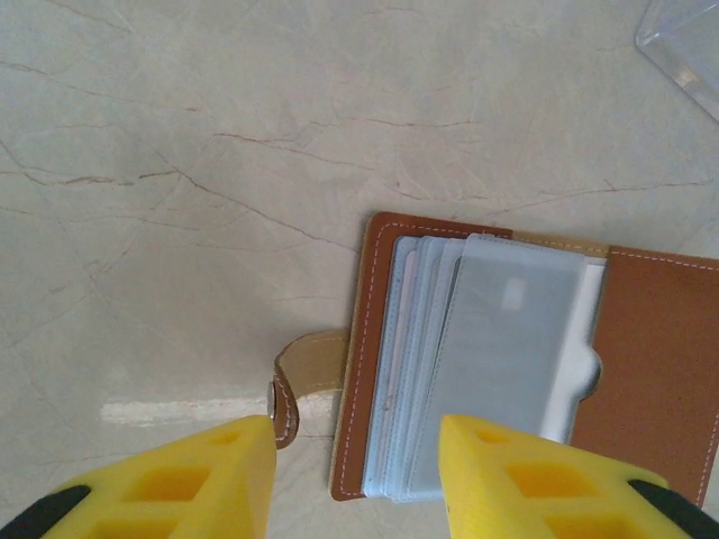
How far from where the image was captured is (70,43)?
4.31 inches

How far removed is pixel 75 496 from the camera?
0.061 m

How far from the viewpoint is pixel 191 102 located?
121mm

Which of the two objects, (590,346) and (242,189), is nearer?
(242,189)

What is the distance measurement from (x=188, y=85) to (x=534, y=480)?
12.3 centimetres

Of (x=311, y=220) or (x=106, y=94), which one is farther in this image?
(x=311, y=220)

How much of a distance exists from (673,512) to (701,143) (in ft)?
0.646

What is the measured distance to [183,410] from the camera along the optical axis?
5.40 inches

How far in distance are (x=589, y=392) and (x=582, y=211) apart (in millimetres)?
73

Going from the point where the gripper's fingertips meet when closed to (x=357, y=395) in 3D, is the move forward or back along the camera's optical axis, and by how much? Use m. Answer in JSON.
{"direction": "forward", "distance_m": 0.058}

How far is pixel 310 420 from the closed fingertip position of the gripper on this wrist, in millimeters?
64

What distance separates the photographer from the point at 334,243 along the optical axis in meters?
0.143

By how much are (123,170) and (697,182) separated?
9.09 inches

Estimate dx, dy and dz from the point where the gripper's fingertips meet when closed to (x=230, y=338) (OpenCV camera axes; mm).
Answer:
(-39, -14, 45)

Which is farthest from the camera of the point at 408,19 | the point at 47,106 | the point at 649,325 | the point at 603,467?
the point at 649,325

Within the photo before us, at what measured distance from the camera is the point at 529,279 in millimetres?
152

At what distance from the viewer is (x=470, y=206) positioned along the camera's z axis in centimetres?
15.8

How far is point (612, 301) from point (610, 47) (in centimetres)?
9.7

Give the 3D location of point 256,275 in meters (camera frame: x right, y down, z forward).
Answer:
(-0.030, 0.001, 0.137)

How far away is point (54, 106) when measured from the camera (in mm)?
111

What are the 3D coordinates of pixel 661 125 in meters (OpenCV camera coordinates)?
(0.129, -0.061, 0.182)

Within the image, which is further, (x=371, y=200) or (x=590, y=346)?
(x=590, y=346)

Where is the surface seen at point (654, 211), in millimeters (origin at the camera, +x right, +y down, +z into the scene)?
(131, -26, 191)

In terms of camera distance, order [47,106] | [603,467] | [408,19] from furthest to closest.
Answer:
1. [408,19]
2. [47,106]
3. [603,467]

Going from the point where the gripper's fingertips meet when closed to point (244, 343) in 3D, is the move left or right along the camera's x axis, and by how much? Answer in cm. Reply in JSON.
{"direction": "left", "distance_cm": 3.5}

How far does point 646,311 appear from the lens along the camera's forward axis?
0.561 ft

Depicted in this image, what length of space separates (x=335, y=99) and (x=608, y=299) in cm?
12.8
